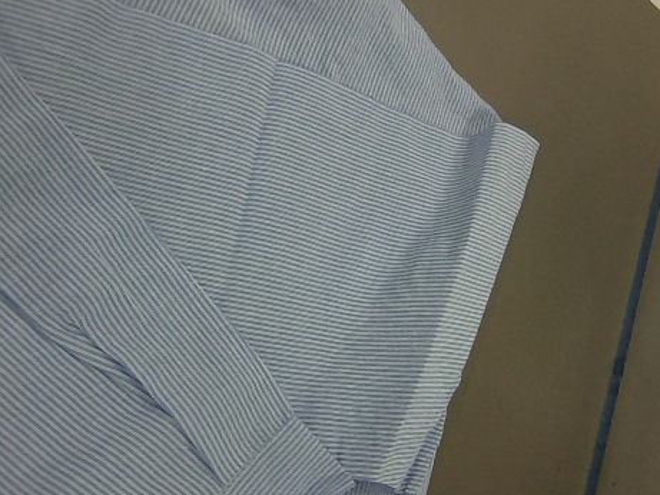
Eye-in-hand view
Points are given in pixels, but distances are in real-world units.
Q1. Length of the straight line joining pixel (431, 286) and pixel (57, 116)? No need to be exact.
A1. Approximately 20 cm.

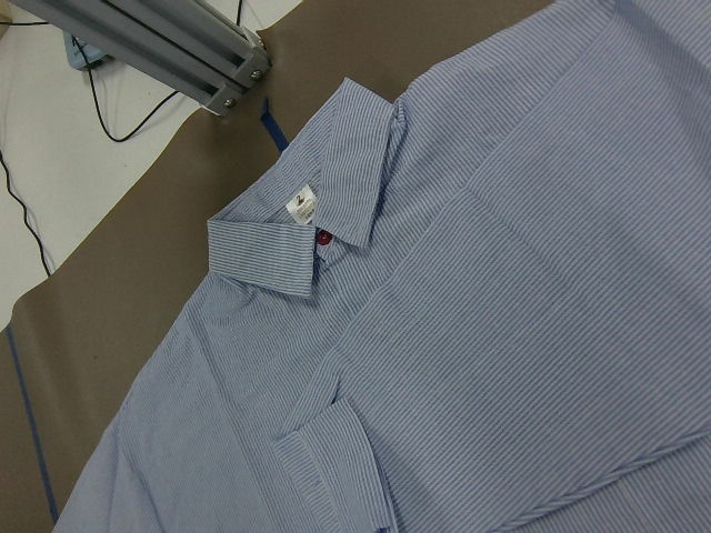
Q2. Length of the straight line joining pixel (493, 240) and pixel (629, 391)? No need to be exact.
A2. Approximately 11 cm.

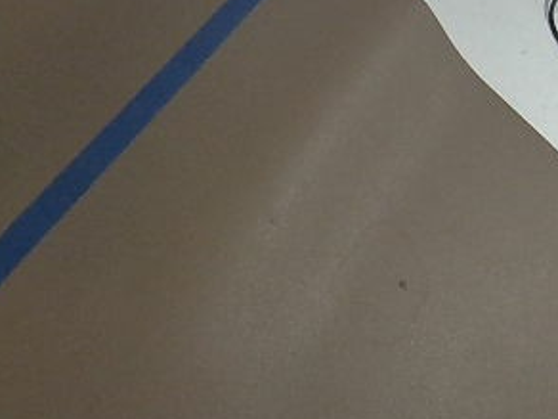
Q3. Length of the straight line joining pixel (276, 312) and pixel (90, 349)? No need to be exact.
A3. Approximately 7 cm.

